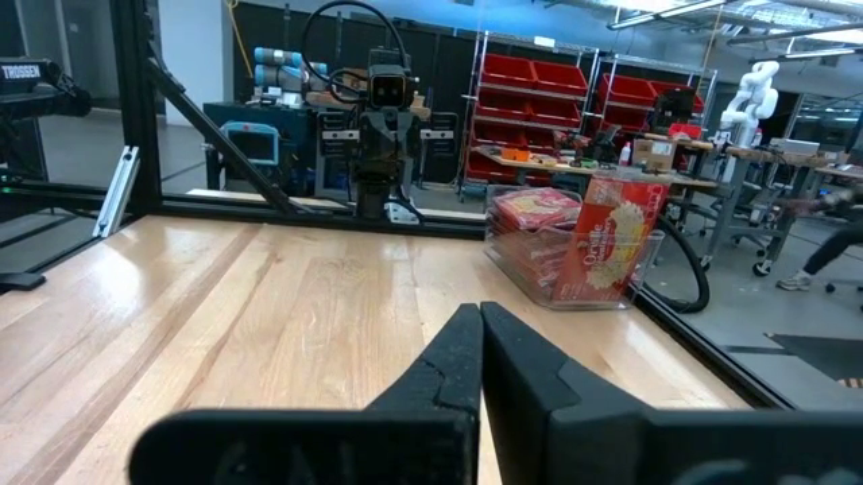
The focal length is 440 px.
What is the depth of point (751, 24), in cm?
458.6
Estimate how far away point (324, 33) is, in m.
3.370
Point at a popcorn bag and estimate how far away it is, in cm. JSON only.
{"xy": [622, 208], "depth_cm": 49.8}
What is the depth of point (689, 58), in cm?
471.5
